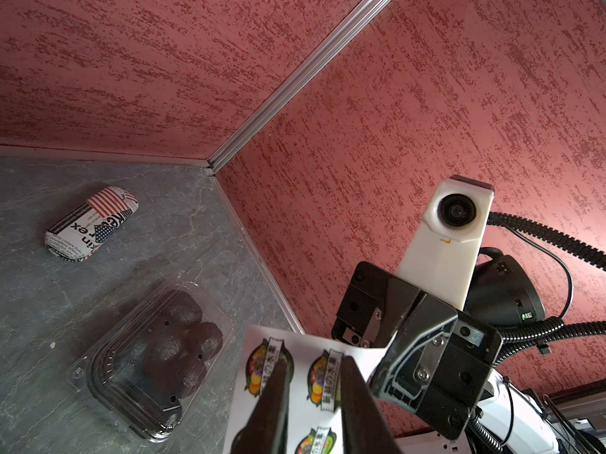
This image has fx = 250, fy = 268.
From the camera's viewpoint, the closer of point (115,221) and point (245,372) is point (245,372).
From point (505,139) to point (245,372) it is 714mm.
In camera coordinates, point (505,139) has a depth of 563mm.
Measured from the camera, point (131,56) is 413mm away.
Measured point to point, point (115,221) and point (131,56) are 253mm apart.
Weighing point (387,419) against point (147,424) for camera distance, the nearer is point (147,424).
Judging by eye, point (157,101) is 521mm from the camera.
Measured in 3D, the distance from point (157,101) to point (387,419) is 996mm.
